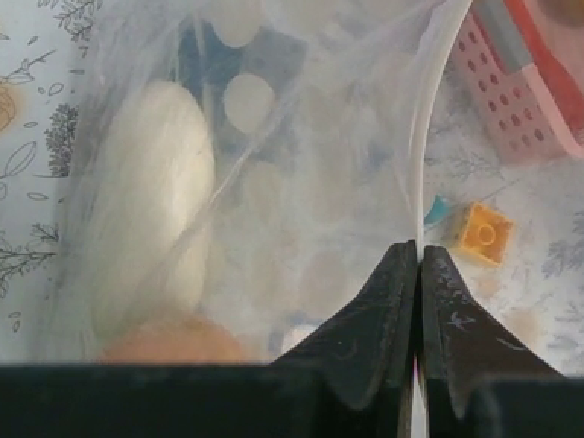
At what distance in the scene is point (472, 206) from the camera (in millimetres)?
400

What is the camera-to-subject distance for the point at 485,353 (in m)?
0.08

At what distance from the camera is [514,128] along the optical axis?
39.4 cm

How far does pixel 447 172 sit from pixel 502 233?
0.05m

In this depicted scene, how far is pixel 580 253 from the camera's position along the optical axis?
1.441 ft

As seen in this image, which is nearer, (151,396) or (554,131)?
(151,396)

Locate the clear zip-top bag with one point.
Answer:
(311,110)

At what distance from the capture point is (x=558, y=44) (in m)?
0.45

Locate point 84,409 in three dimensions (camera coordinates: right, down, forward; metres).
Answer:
(-0.010, 0.009, 0.036)

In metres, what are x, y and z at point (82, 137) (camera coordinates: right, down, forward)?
(-0.105, -0.043, 0.364)

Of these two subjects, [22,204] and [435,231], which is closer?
[22,204]

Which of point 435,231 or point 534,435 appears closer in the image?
point 534,435

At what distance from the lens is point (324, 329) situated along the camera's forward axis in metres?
0.10

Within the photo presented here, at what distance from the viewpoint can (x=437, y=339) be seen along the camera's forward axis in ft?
0.29

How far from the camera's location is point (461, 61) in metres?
0.42

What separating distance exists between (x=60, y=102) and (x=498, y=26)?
0.783 ft

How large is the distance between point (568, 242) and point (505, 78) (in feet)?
0.46

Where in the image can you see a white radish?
[151, 186]

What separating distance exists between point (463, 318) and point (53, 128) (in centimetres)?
31.2
